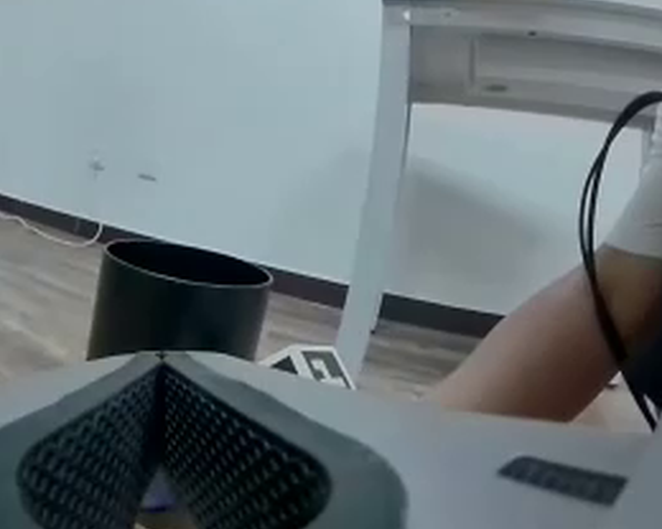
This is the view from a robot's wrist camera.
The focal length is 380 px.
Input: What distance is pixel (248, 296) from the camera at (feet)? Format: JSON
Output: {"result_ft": 1.4}
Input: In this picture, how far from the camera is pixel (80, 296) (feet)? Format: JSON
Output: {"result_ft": 2.7}
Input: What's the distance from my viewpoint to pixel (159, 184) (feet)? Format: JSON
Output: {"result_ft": 4.6}
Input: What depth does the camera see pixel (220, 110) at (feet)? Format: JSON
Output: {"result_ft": 4.4}
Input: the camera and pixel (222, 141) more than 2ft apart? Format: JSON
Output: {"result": true}
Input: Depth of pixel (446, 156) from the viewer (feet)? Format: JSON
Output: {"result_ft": 4.4}
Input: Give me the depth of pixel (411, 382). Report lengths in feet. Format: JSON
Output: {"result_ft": 3.1}
